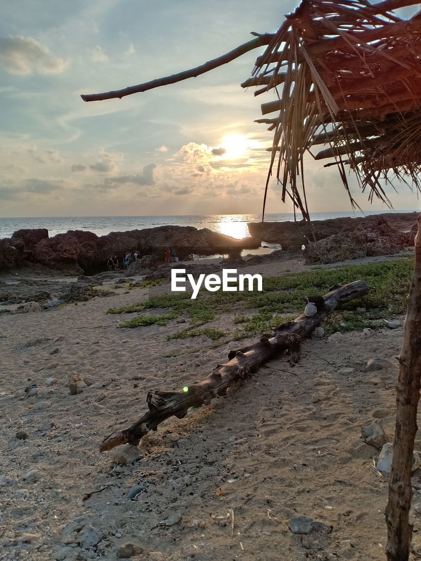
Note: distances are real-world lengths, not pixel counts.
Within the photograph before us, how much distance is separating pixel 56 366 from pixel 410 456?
702 centimetres

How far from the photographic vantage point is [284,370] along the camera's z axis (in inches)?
243

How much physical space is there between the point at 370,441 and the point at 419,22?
3.64 m

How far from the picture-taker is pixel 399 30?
84.2 inches

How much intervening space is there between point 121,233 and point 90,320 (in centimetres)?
2286

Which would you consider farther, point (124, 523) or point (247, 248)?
point (247, 248)

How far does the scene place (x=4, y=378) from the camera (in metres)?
7.61

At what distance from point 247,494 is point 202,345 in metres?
4.51

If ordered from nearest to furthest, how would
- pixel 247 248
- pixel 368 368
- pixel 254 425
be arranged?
pixel 254 425, pixel 368 368, pixel 247 248

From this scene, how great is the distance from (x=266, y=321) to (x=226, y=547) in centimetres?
604

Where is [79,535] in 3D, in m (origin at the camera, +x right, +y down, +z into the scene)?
(-1.11, 2.15, 3.35)

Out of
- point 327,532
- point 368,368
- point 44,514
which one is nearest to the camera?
point 327,532

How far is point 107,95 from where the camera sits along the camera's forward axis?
2.35 meters

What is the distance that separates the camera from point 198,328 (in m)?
9.53

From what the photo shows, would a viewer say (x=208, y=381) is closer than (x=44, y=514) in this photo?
No

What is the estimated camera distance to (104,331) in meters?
10.6

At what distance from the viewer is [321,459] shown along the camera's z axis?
3.99 m

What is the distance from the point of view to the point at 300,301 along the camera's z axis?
10.2m

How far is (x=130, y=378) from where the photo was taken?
22.5 ft

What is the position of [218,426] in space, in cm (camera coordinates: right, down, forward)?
(10, 182, 488)

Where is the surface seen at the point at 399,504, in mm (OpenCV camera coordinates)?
(1193, 1418, 2467)

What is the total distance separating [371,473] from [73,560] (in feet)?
8.71
